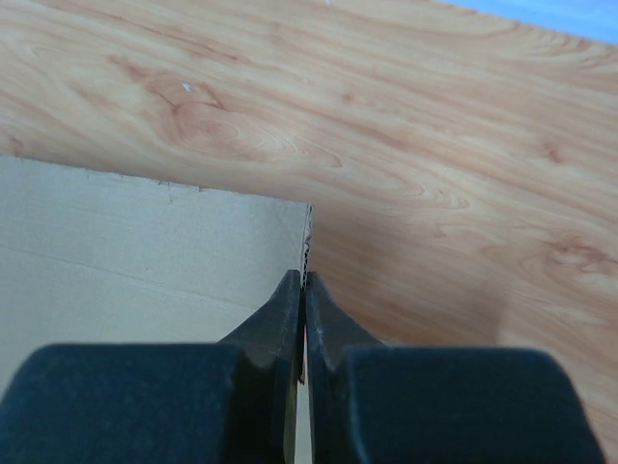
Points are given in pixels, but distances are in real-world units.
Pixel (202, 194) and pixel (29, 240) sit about 13.5 cm from each other.
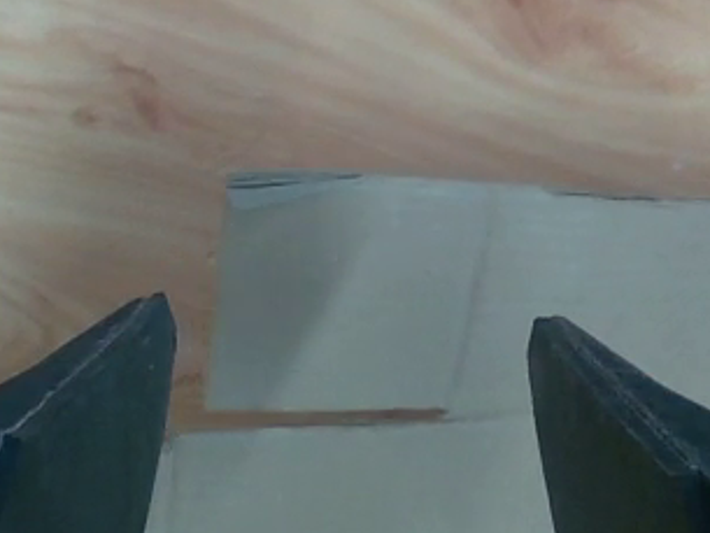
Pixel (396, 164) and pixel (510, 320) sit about 13.1 cm from each other.
